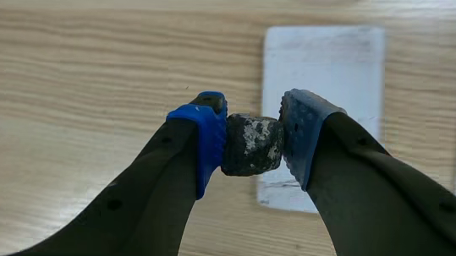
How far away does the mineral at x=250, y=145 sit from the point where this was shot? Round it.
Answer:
13 centimetres
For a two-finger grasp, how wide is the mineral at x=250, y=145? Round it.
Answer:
2 centimetres
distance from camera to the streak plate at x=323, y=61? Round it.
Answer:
17 centimetres
